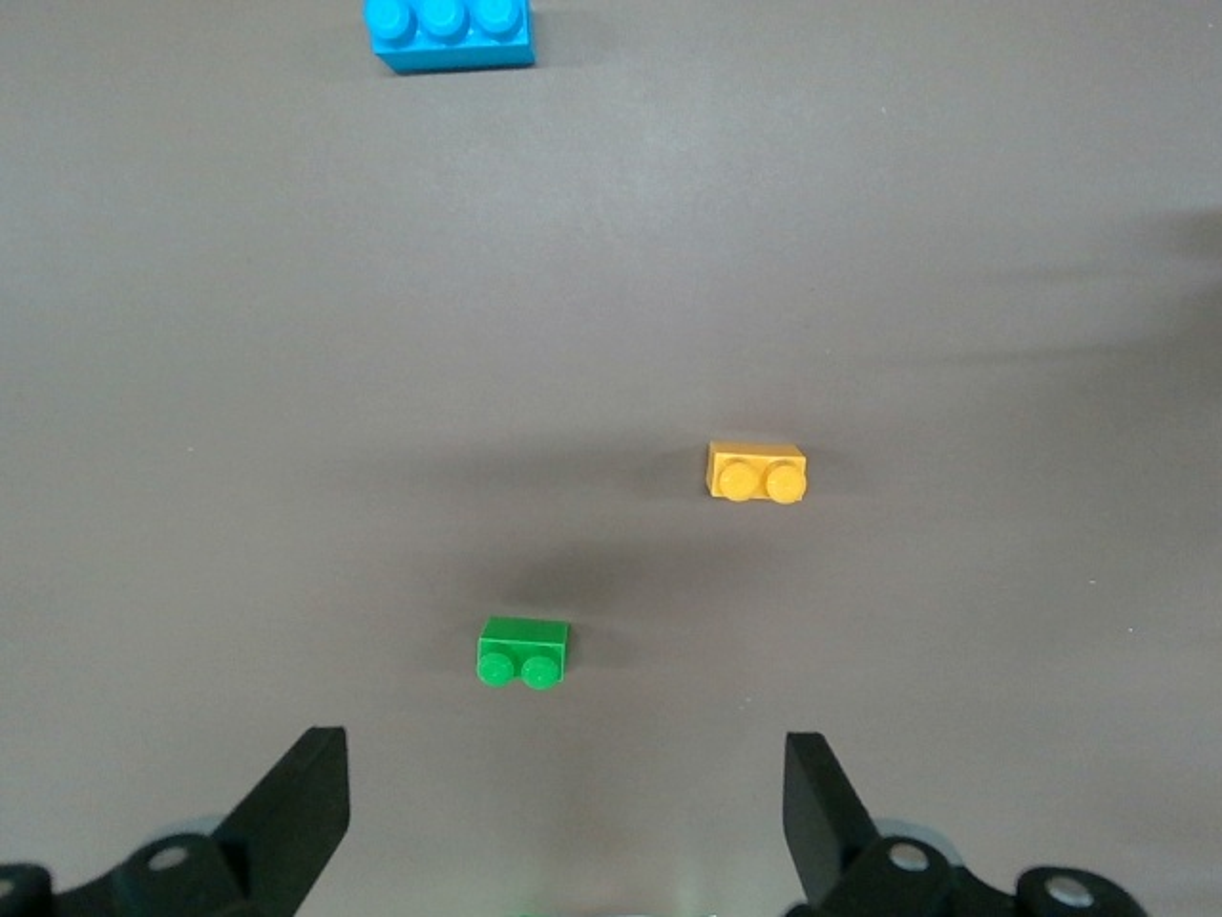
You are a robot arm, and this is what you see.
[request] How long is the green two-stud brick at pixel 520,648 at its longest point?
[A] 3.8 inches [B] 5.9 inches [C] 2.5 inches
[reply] [C] 2.5 inches
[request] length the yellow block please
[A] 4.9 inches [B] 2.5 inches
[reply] [B] 2.5 inches
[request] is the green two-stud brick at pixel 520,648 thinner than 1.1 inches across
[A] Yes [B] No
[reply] [B] No
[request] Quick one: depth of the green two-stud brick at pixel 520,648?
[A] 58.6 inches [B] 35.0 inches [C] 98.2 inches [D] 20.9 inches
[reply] [D] 20.9 inches
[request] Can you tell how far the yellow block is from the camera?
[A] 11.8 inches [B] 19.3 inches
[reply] [B] 19.3 inches
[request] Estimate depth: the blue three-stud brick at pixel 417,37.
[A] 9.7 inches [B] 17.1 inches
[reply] [B] 17.1 inches
